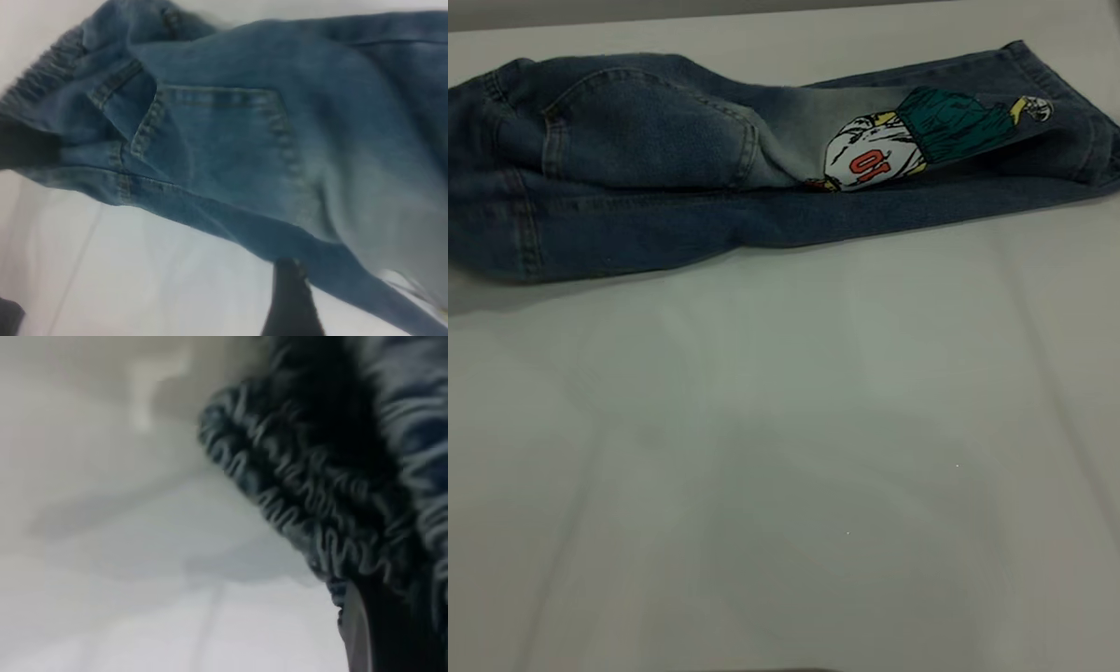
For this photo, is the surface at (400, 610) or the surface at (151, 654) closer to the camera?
the surface at (400, 610)
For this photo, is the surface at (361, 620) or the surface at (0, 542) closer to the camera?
the surface at (361, 620)
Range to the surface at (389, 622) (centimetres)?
around 10.0 centimeters
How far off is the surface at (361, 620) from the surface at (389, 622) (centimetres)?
around 0.7 centimeters
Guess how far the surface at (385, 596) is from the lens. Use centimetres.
around 11.1 centimeters
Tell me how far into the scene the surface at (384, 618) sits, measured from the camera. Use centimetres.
around 10.1 centimeters
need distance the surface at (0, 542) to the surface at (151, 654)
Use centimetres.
around 10.8 centimeters
